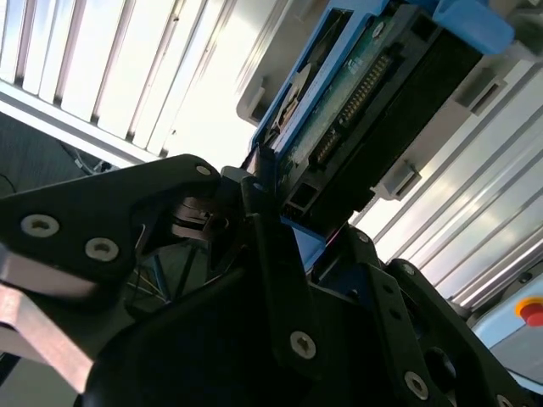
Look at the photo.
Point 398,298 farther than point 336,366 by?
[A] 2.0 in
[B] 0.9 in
B

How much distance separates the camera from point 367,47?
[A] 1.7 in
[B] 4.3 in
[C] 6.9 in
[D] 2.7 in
B

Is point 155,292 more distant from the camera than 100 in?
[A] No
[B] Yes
A

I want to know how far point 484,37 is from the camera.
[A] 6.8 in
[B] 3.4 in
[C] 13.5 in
B

